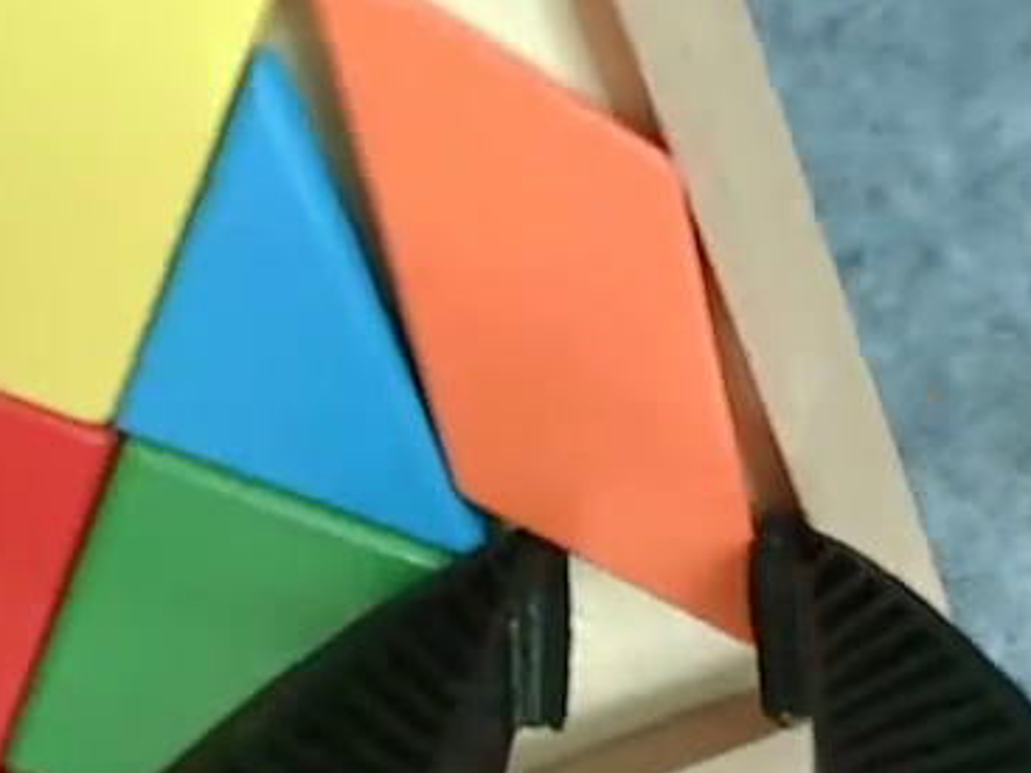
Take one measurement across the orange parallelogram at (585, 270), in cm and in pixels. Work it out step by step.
Real span ≈ 2.7 cm
Opposite edges: (401, 322), (696, 239)
Span in pixels = √((696 − 401)² + (322 − 239)²) = 306 px
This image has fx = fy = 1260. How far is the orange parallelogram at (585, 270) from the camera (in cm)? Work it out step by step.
Depth = focal length × real span / span in pixels = 1260 × 2.7 / 306 = 11.1 cm
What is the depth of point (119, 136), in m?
0.100
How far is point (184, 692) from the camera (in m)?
0.118
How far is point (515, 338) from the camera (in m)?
0.111
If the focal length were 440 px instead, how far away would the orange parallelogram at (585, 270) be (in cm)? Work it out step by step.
Depth = focal length × real span / span in pixels = 440 × 2.7 / 306 = 3.9 cm
